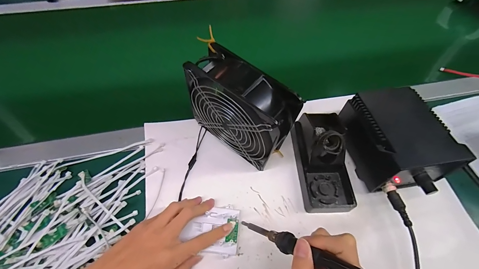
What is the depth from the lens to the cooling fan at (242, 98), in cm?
33.1
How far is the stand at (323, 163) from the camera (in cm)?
34.5
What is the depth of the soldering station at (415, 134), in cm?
36.0
